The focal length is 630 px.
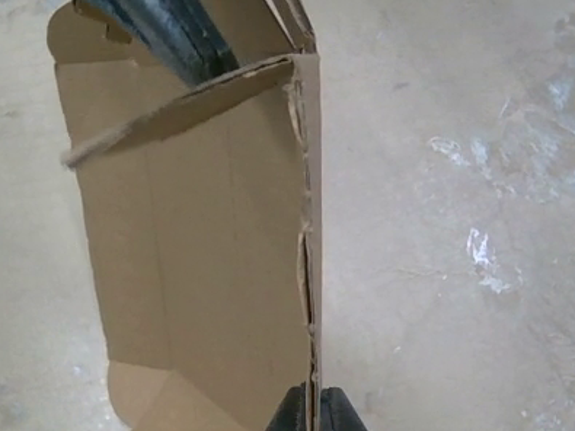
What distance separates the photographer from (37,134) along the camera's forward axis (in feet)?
1.67

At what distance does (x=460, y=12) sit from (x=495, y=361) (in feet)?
0.90

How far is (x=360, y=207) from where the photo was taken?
0.42 meters

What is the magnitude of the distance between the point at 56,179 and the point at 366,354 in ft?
0.88

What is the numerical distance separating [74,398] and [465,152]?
0.968ft

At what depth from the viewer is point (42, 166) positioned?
49.0 centimetres

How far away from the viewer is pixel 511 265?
1.223ft

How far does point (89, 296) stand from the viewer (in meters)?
0.42

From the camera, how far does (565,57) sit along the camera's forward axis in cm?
44.4

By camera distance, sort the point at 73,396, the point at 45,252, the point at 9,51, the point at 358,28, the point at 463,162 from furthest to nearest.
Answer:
the point at 9,51, the point at 358,28, the point at 45,252, the point at 463,162, the point at 73,396

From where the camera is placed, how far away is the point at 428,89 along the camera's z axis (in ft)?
1.49

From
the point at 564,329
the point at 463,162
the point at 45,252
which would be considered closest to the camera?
the point at 564,329

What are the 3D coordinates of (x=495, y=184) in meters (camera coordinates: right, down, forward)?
(0.135, -0.020, 0.404)

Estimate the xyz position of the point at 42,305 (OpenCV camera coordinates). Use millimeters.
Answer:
(-163, 60, 427)

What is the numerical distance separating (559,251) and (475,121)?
11.0 centimetres

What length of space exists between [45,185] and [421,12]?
31.1 centimetres

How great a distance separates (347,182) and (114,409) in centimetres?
20.7

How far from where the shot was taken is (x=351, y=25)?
1.641ft

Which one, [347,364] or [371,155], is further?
[371,155]

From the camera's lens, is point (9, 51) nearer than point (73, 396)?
No

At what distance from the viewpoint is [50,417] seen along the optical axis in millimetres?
385

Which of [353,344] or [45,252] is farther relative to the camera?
[45,252]

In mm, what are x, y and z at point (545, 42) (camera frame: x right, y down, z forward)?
(186, -124, 454)
